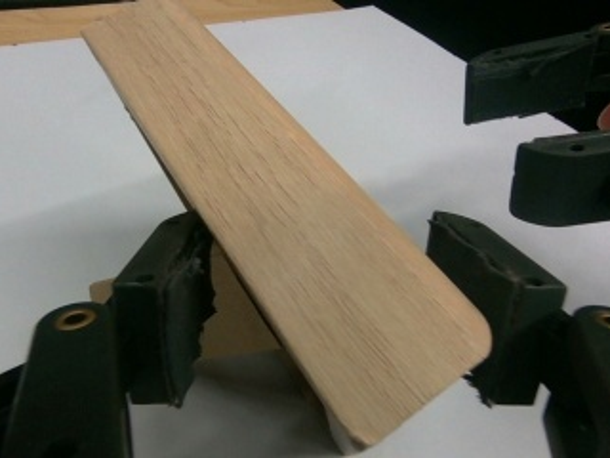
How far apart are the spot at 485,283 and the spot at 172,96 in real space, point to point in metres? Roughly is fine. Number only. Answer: 0.08
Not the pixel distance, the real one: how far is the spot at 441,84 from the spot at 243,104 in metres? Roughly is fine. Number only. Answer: 0.37
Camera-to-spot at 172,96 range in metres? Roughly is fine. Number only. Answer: 0.09
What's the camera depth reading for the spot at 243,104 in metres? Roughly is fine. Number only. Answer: 0.09
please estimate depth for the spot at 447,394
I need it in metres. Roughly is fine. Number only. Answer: 0.19
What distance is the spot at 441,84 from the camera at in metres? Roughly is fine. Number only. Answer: 0.41
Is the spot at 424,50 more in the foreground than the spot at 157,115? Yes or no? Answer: no
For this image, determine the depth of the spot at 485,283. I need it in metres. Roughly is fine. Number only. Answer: 0.07
